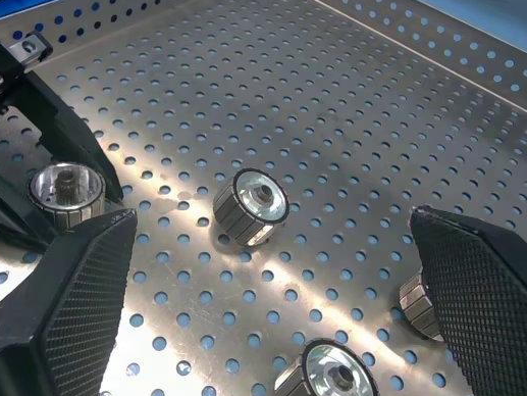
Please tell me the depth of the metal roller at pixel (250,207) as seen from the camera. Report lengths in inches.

It's roughly 8.5 in from the lens.

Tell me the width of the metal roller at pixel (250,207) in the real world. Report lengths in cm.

Around 4.2 cm, I'd say.

